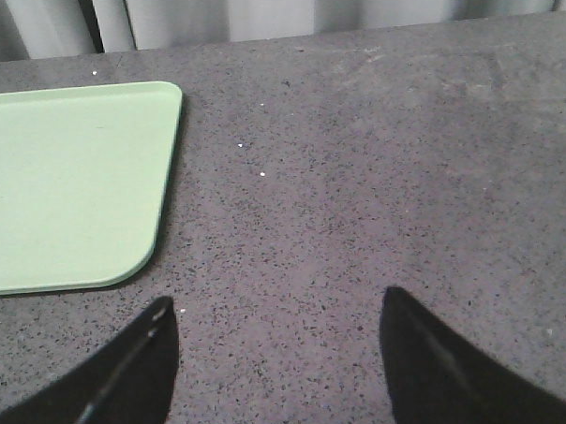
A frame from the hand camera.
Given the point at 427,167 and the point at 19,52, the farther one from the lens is the point at 19,52.
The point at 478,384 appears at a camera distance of 73 mm.
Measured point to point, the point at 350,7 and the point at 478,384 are 589 mm apart.
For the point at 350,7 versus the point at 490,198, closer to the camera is the point at 490,198.
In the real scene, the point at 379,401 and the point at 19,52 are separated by 623 mm, point to point.
